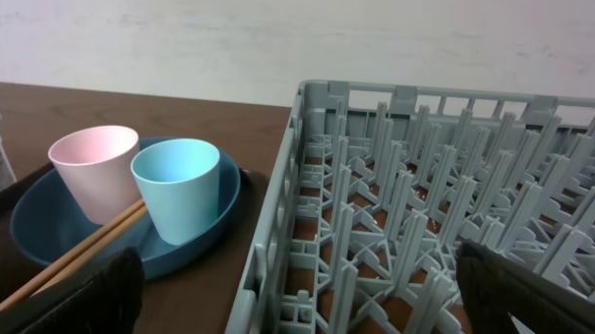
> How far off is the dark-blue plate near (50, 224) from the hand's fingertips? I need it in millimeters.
Distance is 315 mm.
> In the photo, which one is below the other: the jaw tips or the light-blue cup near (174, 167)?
In the photo, the jaw tips are below the light-blue cup near (174, 167).
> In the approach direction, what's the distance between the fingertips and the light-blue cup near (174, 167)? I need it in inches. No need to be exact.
About 8 in, forward only.
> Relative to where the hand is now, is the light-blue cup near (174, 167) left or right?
Left, judging by the image.
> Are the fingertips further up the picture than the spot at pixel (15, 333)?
Yes.
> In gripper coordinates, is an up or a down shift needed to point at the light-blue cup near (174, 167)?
Move down.
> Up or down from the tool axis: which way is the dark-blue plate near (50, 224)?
It's down in the gripper's frame.
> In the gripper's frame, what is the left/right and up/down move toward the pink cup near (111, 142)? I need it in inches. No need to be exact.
It's 7 in to the left and 2 in down.
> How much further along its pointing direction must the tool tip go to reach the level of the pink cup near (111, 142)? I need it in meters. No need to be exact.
0.23 m forward.
